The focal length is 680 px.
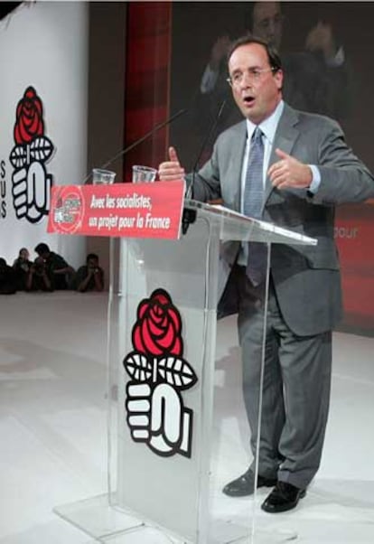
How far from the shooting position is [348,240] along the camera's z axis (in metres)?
6.27

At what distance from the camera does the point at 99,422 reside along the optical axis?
3154mm

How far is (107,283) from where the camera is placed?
9.36 m

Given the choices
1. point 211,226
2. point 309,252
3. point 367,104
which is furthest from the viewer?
point 367,104

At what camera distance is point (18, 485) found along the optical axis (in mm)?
2346

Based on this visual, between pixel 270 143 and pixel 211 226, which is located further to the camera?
pixel 270 143

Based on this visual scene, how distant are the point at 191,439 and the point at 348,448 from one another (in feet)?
4.60

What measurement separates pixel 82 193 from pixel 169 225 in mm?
367

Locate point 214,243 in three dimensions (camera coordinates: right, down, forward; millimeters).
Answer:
(66, -69, 1641)

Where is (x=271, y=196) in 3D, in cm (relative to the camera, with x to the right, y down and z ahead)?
(25, -22, 201)

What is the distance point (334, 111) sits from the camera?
20.4ft

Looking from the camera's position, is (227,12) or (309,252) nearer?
(309,252)

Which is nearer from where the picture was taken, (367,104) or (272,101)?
(272,101)

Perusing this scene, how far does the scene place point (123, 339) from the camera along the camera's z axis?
6.21 ft

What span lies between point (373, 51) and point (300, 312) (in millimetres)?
4582

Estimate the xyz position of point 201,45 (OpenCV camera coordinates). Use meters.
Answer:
(0.16, -2.55, 7.68)

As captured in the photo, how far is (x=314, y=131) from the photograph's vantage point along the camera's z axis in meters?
2.02

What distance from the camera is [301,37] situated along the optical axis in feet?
21.1

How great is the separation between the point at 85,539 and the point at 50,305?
18.6ft

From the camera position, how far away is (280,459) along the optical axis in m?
2.23

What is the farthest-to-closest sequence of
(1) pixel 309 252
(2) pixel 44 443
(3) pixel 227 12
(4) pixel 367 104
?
(3) pixel 227 12, (4) pixel 367 104, (2) pixel 44 443, (1) pixel 309 252

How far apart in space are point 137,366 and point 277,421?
597 millimetres

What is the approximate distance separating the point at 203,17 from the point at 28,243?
395cm
